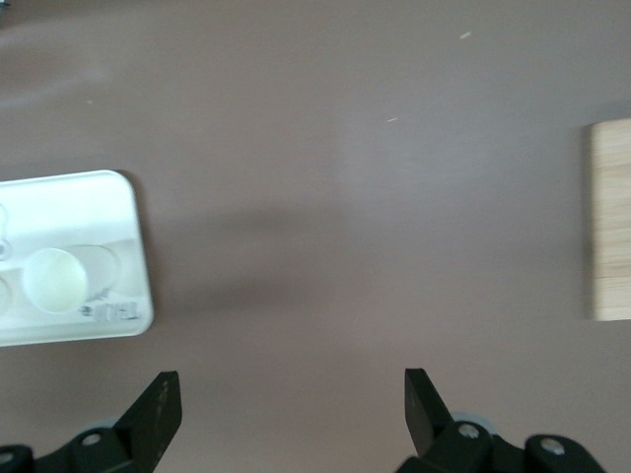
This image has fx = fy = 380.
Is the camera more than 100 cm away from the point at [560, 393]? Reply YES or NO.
NO
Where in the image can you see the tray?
[119, 227]
